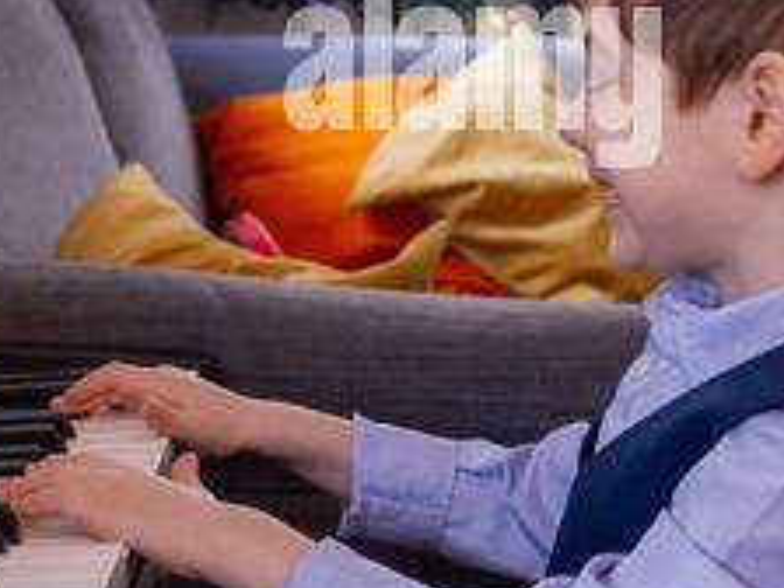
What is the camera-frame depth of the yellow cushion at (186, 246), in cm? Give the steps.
Edge pixels: (77, 211), (447, 243)
Real size across the view ~ 33.0 cm
Size in pixels = sqrt((447 - 77)**2 + (243 - 211)**2) = 371 px
Focal length ~ 2330 px
Distance = focal length * real size / size in pixels = 2330 * 33.0 / 371 = 207.3 cm
